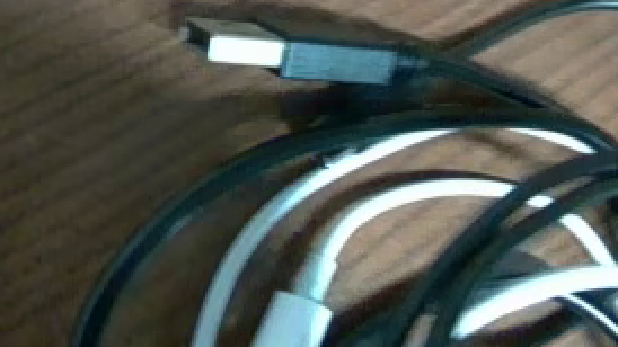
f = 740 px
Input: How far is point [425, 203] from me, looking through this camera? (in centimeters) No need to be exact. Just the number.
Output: 15
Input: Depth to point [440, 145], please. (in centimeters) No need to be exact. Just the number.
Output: 15
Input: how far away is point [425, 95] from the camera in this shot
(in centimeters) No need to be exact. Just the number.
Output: 15
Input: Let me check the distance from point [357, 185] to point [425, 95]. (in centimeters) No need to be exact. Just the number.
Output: 2
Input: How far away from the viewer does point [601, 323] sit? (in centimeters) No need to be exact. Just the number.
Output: 16
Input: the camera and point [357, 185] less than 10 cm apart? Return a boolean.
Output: False
